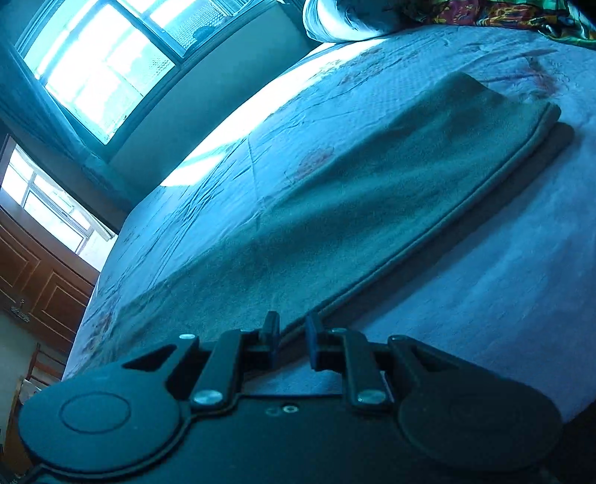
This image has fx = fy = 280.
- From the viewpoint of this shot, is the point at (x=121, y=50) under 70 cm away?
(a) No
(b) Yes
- a
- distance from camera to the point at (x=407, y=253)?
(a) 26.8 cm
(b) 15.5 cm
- b
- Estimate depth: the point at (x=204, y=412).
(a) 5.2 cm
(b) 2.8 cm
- a
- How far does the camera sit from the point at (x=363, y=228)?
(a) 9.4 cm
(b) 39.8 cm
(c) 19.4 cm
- c
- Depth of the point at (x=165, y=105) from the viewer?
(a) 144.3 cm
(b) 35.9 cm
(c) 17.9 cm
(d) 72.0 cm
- a
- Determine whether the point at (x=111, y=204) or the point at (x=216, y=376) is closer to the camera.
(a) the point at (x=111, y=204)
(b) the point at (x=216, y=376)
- b
